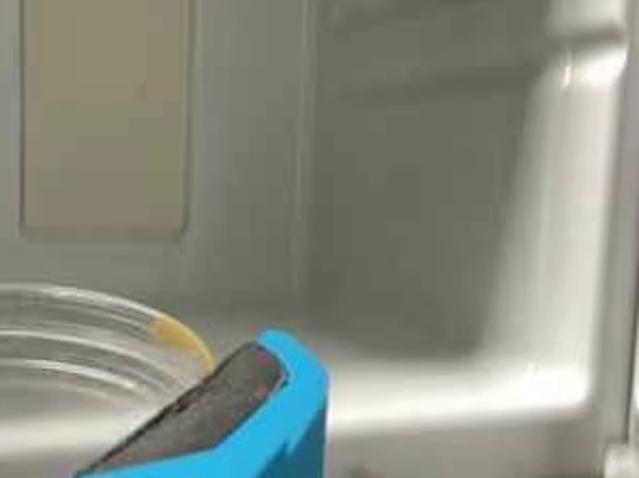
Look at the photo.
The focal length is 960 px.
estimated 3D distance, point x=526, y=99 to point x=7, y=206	30.5 centimetres
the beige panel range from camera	56.3 centimetres
